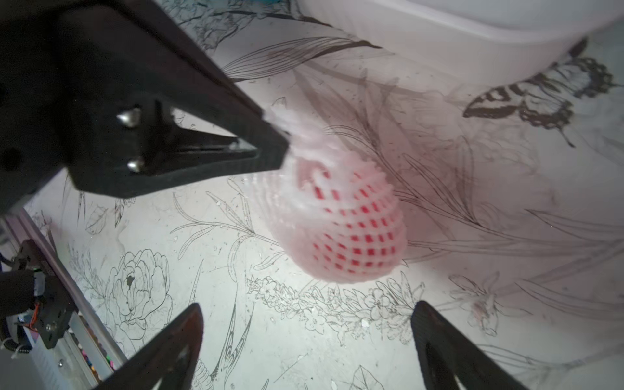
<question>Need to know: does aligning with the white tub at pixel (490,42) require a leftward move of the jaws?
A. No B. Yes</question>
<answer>A. No</answer>
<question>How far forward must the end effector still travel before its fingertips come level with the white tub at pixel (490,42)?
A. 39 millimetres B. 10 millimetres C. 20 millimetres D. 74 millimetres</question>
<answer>D. 74 millimetres</answer>
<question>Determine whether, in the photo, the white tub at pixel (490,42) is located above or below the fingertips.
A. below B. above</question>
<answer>B. above</answer>
